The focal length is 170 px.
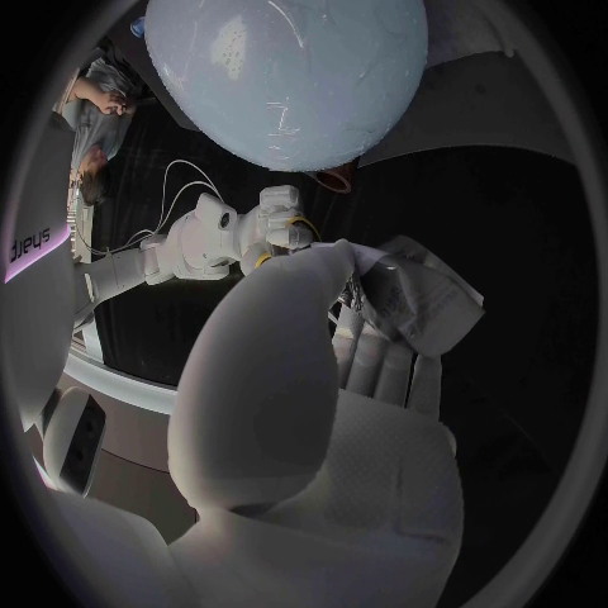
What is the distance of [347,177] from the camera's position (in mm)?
279

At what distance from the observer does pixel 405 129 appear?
0.676 feet

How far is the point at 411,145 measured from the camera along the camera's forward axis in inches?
9.16

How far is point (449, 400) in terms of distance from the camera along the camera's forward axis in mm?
379

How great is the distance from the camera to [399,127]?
0.209 meters

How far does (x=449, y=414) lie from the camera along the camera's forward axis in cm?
36.8
